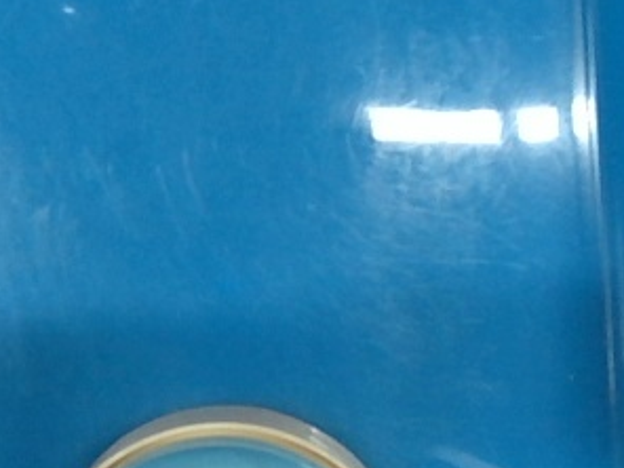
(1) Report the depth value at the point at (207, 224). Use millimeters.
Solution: 142
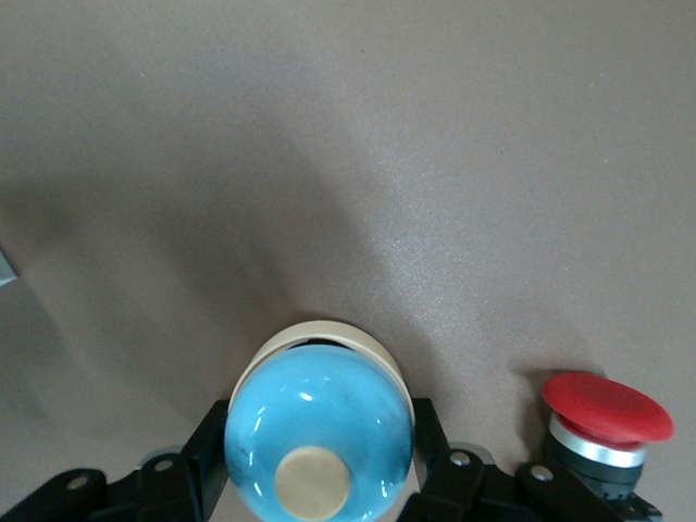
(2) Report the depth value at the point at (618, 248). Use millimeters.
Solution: 153
